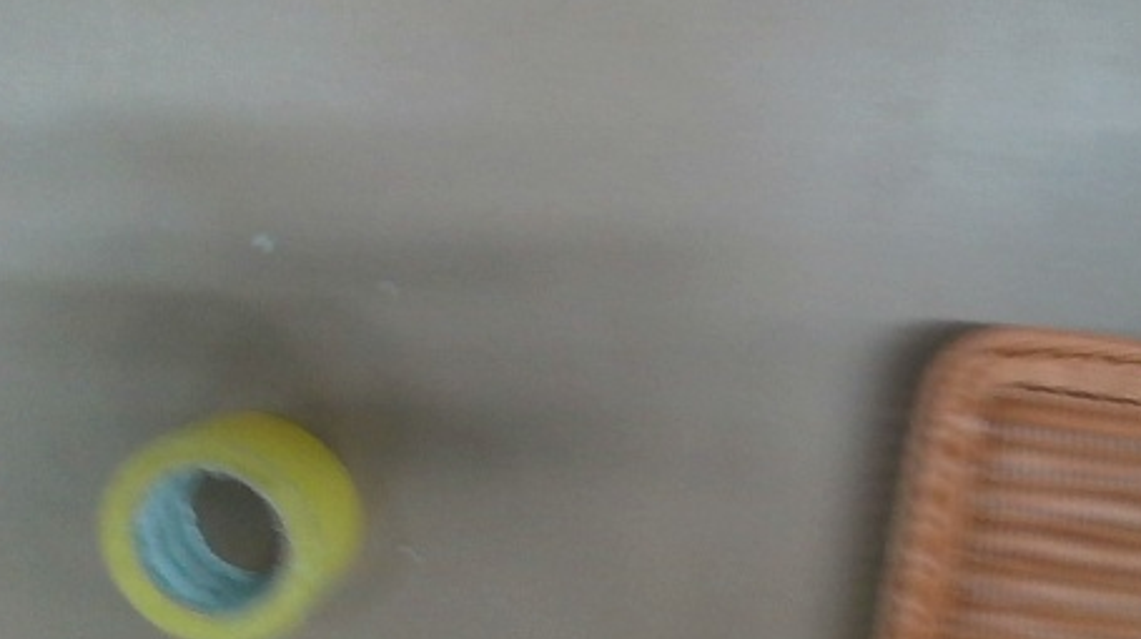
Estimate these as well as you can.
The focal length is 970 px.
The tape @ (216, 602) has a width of 11.2 cm.
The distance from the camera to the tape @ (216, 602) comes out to 46.9 cm.
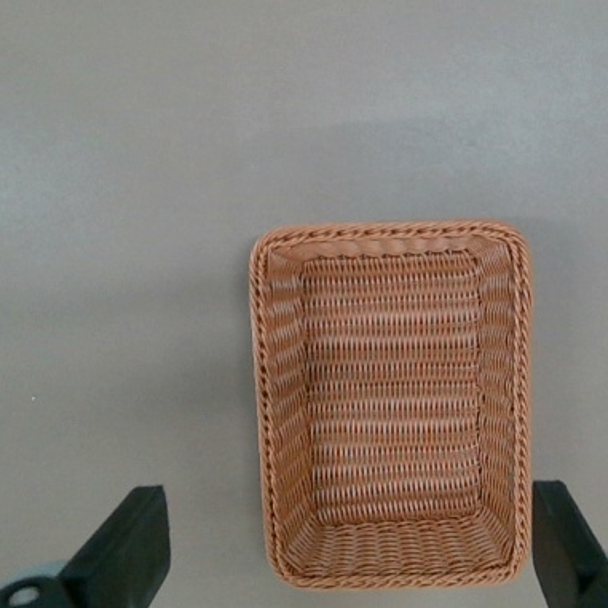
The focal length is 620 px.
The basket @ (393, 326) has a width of 24.2 cm.
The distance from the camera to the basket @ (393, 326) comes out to 60.2 cm.
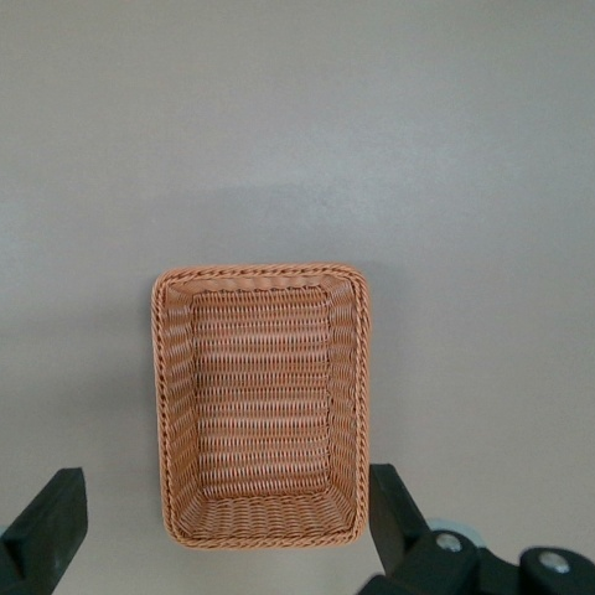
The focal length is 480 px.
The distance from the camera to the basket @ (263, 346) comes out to 60.3 cm.
